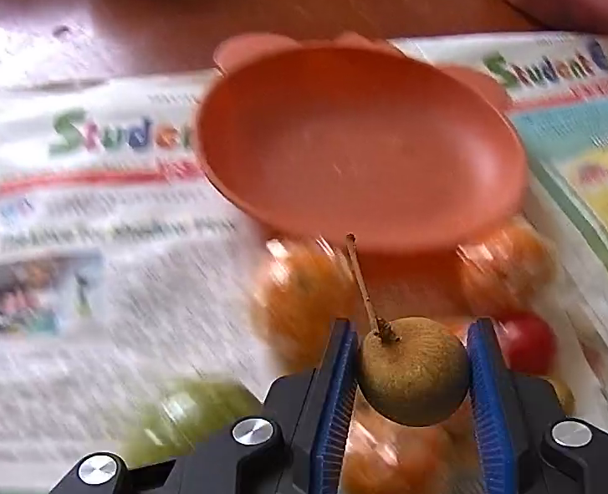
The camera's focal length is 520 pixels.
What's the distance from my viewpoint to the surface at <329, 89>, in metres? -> 0.271 m
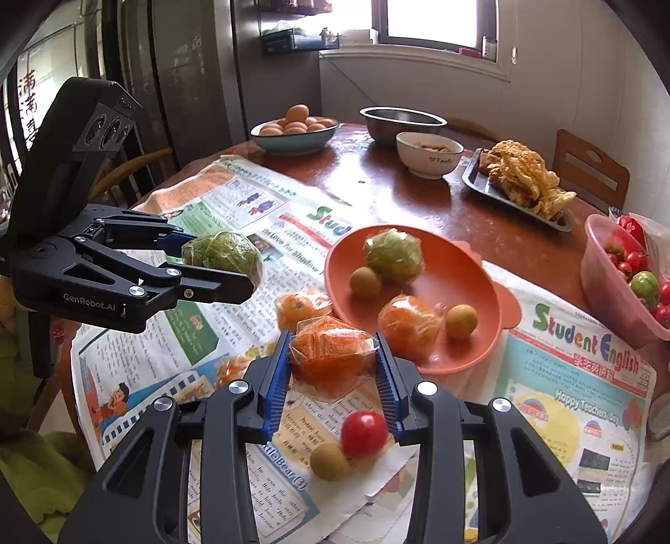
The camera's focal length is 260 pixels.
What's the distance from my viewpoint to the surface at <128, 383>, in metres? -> 0.154 m
